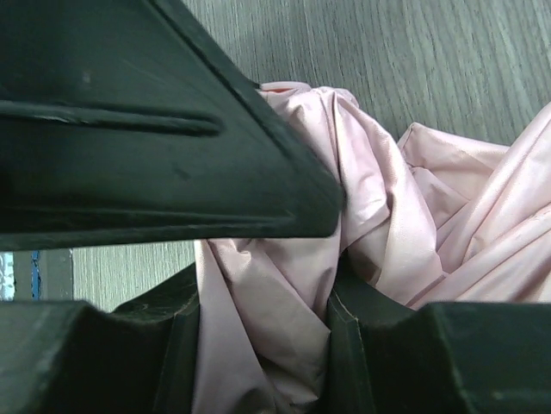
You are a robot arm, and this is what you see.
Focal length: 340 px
- What's the camera's distance to pixel (226, 287)?
A. 6 cm
B. 16 cm
C. 8 cm
D. 11 cm
- C
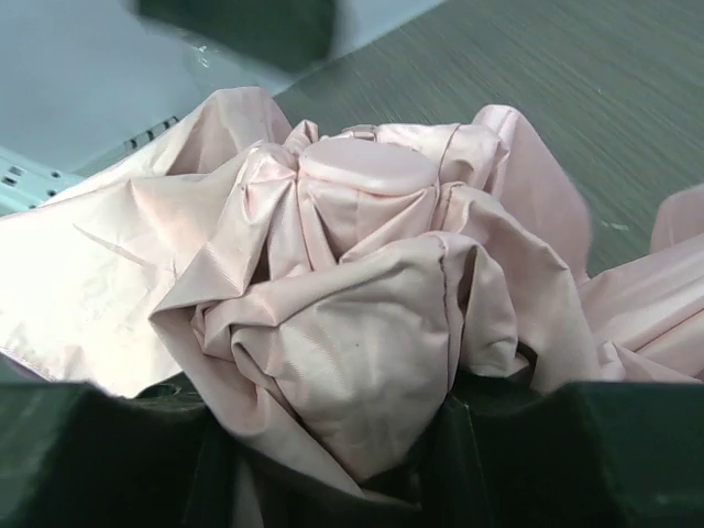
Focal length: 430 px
- What's the camera's distance to pixel (472, 312)?
A. 5 cm
B. 8 cm
C. 13 cm
- B
